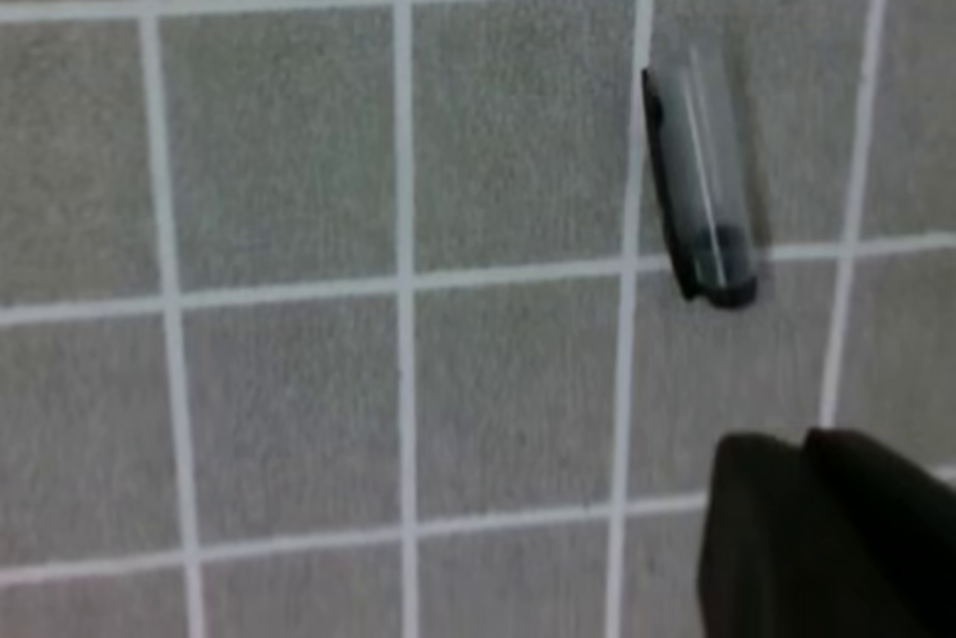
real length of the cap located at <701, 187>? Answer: Around 4.3 centimetres
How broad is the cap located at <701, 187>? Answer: Around 1.4 centimetres
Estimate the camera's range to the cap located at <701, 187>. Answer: Around 18.6 centimetres
